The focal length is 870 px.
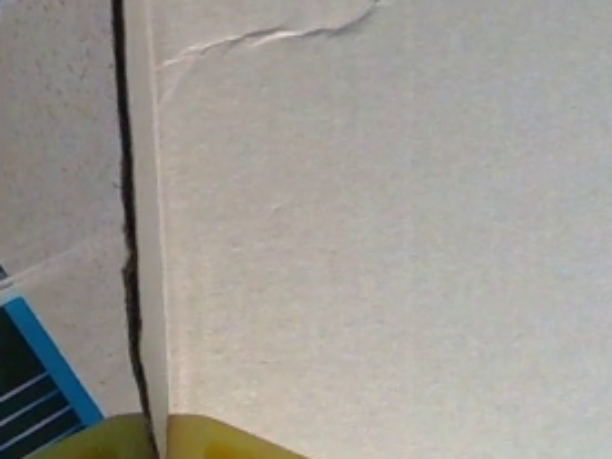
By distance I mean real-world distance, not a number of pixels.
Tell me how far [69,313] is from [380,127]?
55.6cm

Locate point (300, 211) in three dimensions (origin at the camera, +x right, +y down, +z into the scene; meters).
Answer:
(-0.001, -0.003, 0.119)

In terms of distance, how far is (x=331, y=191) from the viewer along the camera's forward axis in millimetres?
121

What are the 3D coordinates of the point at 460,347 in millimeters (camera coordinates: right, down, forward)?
(23, 18, 141)

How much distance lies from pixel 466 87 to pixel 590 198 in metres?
0.035

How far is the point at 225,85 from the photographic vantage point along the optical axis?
0.109m

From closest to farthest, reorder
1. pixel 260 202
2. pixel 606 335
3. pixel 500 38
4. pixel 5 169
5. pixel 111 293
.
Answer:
pixel 260 202 < pixel 500 38 < pixel 606 335 < pixel 111 293 < pixel 5 169

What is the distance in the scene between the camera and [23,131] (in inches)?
22.63

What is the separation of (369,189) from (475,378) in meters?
0.039

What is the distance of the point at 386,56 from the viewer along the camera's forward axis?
124 millimetres

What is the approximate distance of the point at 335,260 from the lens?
4.87 inches

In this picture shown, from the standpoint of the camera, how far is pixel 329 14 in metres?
0.117

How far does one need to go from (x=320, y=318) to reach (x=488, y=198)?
1.37 inches

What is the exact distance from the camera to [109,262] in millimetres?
559

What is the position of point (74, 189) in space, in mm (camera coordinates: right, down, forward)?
(-151, -26, 552)

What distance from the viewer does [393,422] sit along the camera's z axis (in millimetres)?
135

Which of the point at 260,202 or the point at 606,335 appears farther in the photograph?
the point at 606,335

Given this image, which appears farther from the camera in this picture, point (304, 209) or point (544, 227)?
point (544, 227)

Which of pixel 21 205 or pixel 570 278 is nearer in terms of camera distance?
pixel 570 278

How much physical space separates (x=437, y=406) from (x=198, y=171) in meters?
0.057

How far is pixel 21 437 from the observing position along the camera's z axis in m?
0.718

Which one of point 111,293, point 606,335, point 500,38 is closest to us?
point 500,38

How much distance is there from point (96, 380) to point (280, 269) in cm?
57.0
